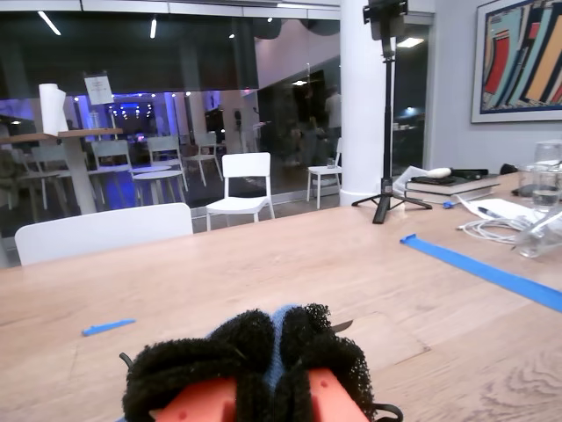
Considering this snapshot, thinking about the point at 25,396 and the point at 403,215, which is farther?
the point at 403,215

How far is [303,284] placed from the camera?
51.8cm

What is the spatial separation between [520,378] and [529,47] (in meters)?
4.475

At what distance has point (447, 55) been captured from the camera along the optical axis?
12.894 feet

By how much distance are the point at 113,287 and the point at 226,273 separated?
0.702ft

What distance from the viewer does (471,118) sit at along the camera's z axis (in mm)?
3786

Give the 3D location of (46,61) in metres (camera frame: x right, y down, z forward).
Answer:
(-1.862, -1.322, 2.634)

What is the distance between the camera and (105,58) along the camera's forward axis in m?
2.845

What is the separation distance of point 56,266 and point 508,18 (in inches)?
191.78

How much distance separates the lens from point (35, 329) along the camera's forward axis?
1.478ft

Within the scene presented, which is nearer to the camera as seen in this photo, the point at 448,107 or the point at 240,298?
the point at 240,298

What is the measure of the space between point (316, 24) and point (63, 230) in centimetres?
396.9

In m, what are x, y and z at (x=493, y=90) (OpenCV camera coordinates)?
(2.869, -1.449, 3.574)

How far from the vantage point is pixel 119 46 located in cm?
288.0

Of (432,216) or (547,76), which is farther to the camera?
(547,76)

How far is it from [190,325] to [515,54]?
463.2 centimetres

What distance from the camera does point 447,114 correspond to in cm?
405.8

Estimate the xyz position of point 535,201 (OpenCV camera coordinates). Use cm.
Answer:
(75.1, -2.3, 79.4)

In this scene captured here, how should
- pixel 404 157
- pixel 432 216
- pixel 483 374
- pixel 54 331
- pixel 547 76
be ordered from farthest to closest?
pixel 404 157, pixel 547 76, pixel 432 216, pixel 54 331, pixel 483 374

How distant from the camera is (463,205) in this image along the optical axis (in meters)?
0.885

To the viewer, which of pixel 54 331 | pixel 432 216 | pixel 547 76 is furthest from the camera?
pixel 547 76

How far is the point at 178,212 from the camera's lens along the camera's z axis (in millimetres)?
874

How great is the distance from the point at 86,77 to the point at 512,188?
3.265 m
